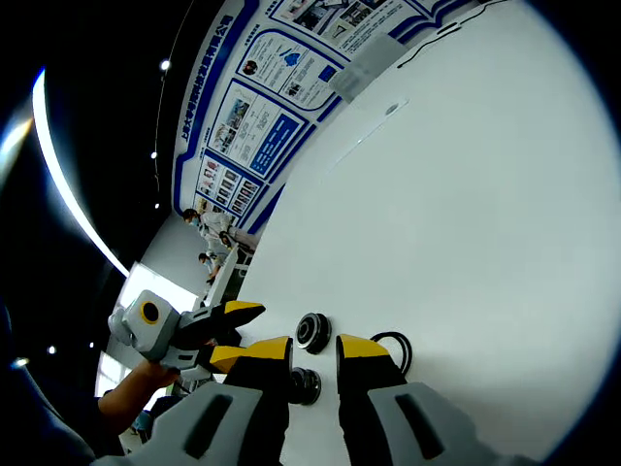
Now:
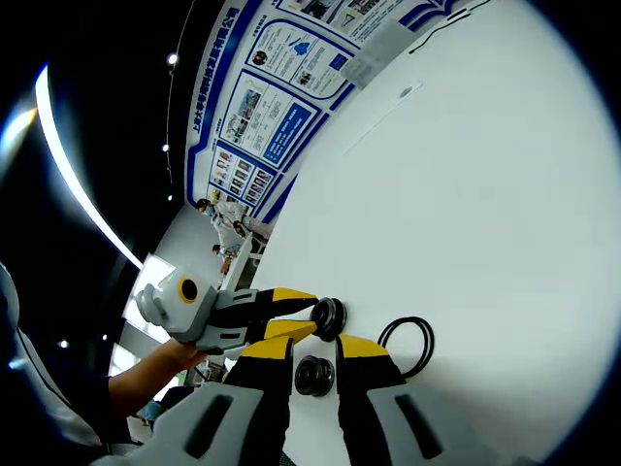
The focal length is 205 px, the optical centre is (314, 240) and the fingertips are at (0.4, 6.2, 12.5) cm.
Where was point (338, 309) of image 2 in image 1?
[323, 323]
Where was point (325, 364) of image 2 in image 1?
[312, 375]
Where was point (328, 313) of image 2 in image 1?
[313, 328]
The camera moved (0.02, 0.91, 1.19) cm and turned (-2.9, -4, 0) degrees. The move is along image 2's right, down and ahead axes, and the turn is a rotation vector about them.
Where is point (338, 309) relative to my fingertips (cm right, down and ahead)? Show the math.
In image 1: (323, 323)
Lens distortion: small
Corrected for the turn = (323, 323) rotated by (2.9, 4, 0) degrees = (337, 312)
Shift in y = 312 − 309 = 3 px, too small to triangulate
Depth ≈ 18.7 cm
Right of the camera ≈ 2.2 cm
Down from the camera ≈ 6.5 cm
Offset = (right, down, depth) − fingertips = (2.2, 6.5, 18.7) − (0.4, 6.2, 12.5) = (1.8, 0.3, 6.2) cm
If I closed now, would that point be between the fingertips? no
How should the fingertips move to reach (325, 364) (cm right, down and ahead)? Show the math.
In image 1: (312, 375)
Lens distortion: too large to triangulate
Depth ≈ 16.2 cm
Right of the camera ≈ 1.0 cm
Down from the camera ≈ 11.2 cm
Offset = (right, down, depth) − fingertips = (1.0, 11.2, 16.2) − (0.4, 6.2, 12.5) = (0.6, 5.0, 3.7) cm
If I closed now, would that point be between the fingertips? no
